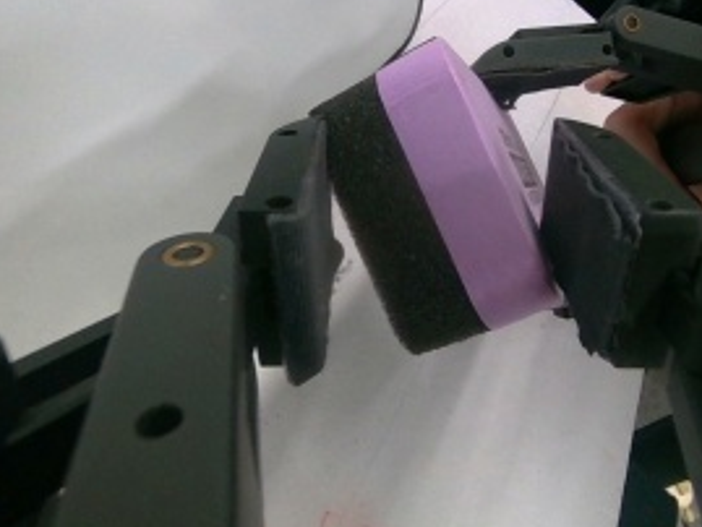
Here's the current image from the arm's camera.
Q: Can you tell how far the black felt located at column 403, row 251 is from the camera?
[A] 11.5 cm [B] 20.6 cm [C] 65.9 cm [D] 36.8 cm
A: [A] 11.5 cm
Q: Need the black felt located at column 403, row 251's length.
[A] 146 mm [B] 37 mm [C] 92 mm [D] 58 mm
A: [D] 58 mm
